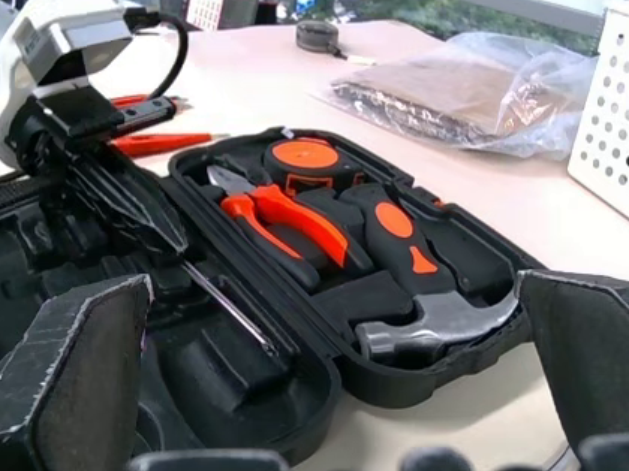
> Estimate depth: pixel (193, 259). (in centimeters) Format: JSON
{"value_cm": 31.6}
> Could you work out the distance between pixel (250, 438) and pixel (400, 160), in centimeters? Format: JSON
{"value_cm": 34.1}
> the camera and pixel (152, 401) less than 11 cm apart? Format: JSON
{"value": false}
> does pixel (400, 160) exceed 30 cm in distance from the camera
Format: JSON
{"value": true}
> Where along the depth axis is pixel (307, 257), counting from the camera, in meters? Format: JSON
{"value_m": 0.330}
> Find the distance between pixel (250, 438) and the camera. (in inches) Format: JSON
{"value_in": 9.2}
